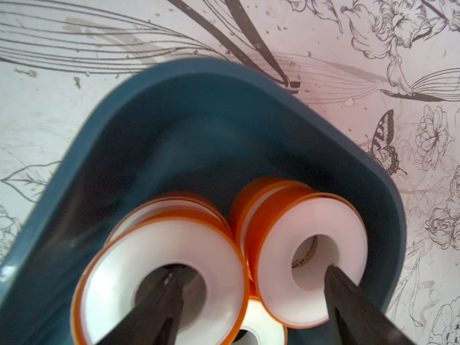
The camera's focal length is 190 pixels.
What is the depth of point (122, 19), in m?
0.119
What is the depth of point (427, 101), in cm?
20.2
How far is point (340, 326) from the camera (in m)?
0.085
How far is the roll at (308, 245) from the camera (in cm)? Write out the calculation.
Actual size ≈ 6.8 cm
Edges: (261, 300), (347, 201)
Size in the image = √((347 - 261)² + (300 - 201)²) = 131 px
Depth = focal length · actual size / size in the image = 190 · 6.8 / 131 = 9.9 cm
